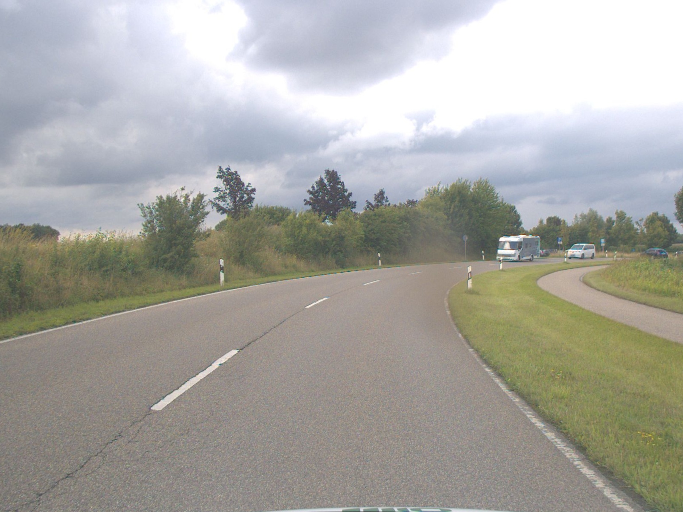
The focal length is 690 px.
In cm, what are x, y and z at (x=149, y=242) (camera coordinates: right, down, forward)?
(-802, -55, 2906)

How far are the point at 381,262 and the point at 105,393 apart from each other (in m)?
44.6

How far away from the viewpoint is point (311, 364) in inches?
371

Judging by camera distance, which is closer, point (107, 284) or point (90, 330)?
point (90, 330)

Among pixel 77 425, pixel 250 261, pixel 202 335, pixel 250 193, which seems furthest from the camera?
pixel 250 193

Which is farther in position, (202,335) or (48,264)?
(48,264)

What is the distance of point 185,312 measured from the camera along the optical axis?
16227mm

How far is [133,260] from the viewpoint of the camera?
82.6 ft

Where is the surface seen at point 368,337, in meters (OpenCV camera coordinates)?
(0.48, 1.39, 12.30)

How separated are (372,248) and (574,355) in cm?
4444

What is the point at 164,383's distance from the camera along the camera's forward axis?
7.84 m

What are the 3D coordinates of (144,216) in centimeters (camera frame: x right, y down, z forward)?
(-834, -160, 2937)

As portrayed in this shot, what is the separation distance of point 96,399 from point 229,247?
29.4 meters

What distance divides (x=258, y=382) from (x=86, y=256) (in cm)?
1490

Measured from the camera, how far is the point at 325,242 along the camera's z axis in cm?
4980

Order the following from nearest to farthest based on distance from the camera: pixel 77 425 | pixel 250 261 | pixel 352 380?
pixel 77 425 → pixel 352 380 → pixel 250 261

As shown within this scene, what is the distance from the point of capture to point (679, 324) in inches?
611

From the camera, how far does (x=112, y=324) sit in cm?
1355

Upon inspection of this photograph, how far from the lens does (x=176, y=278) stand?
27.5m

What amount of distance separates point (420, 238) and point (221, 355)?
191 ft

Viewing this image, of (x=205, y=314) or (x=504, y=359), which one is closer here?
(x=504, y=359)

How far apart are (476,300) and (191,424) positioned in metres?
15.8

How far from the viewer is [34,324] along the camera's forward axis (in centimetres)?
1258
